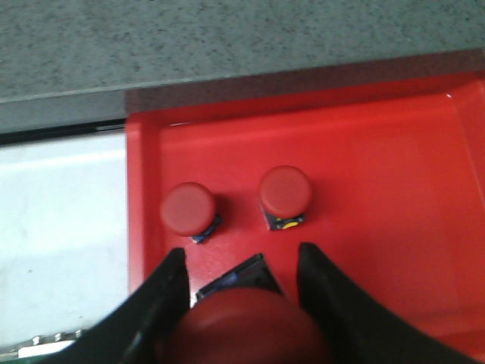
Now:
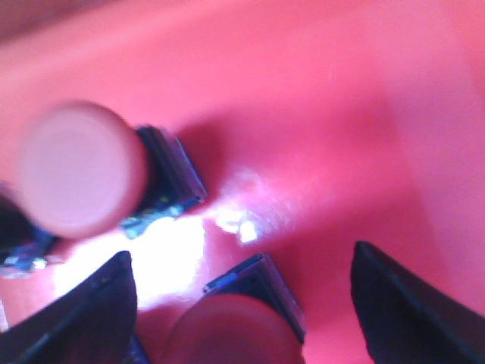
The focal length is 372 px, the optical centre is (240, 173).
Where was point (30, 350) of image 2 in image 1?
on the gripper
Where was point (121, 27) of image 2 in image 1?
[265, 126]
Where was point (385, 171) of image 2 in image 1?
[389, 219]
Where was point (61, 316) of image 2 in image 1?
on the gripper
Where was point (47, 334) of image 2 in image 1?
on the gripper
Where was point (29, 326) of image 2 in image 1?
on the gripper
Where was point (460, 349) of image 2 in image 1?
on the gripper
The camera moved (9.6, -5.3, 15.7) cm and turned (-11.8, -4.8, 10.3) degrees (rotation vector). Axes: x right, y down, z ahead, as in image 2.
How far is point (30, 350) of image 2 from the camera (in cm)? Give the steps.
Match in image 1: it moves with the camera, so can't triangulate
Depth ≈ 6.5 cm
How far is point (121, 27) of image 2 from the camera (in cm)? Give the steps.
Match in image 1: (265, 126)
Lens distortion: small
Corrected for the turn = (265, 126) rotated by (11.8, 4.8, -10.3) degrees = (282, 38)
Parallax in x = 282 - 121 = 161 px
Pixels from centre = 282 - 240 = 42 px
Depth = (focal length × move right - pixels from centre × move ahead) / parallax = (372 × 9.6 - 42 × 15.7) / 161 = (3571.2 - 659.4) / 161 = 2911.8 / 161 = 18.1 cm
